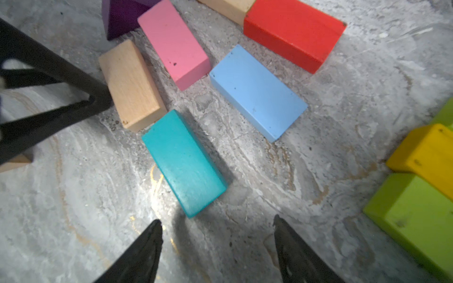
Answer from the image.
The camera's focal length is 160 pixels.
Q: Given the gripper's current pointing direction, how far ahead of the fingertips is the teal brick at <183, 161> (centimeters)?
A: 1.8 centimeters
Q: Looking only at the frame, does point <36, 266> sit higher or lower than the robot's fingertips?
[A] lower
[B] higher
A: [A]
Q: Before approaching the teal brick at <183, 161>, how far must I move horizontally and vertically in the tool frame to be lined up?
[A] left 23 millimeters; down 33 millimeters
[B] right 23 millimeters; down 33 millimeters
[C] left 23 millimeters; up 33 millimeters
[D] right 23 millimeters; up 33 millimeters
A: [C]
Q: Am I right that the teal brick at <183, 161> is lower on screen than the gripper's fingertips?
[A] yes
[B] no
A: [B]
